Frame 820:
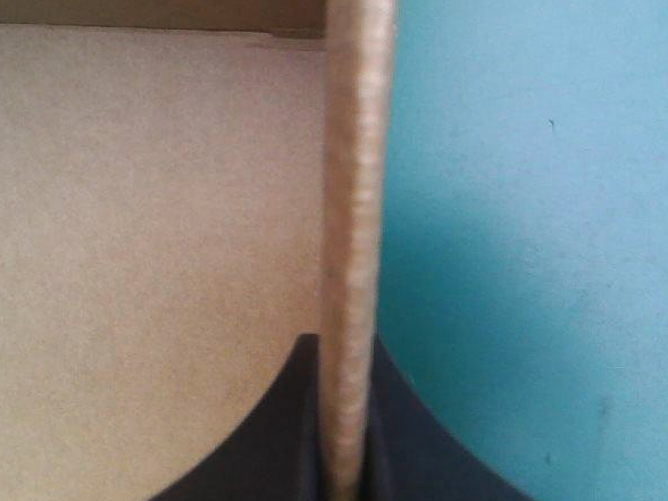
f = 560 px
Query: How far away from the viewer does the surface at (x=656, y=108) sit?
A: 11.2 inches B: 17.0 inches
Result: A
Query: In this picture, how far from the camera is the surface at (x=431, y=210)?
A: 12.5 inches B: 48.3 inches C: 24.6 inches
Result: A
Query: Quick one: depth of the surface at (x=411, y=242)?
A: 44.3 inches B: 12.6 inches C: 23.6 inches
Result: B
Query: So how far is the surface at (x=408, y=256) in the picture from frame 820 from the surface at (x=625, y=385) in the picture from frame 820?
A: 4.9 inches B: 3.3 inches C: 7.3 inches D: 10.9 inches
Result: A
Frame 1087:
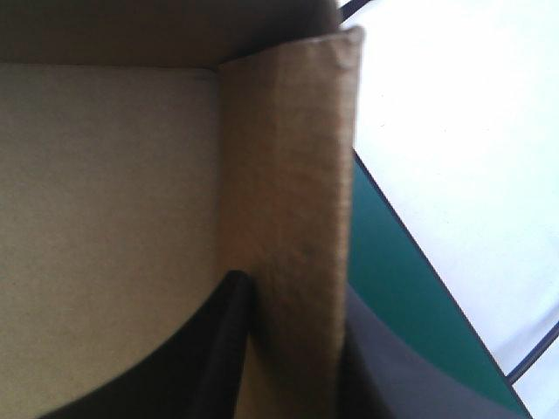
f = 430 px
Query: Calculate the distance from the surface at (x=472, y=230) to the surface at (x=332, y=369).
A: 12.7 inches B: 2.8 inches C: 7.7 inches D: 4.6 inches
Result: C
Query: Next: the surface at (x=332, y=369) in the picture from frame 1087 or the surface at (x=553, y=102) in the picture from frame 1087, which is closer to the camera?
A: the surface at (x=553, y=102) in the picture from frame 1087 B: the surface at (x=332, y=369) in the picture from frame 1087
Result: B
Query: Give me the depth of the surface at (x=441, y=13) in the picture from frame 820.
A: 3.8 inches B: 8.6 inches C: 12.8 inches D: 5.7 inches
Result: C
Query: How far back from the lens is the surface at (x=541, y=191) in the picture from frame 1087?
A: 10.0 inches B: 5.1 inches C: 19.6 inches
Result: A
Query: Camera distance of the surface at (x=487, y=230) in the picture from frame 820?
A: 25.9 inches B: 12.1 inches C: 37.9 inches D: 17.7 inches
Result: B
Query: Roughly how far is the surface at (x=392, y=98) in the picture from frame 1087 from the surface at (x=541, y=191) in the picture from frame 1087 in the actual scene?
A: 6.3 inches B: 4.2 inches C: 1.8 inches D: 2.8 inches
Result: B
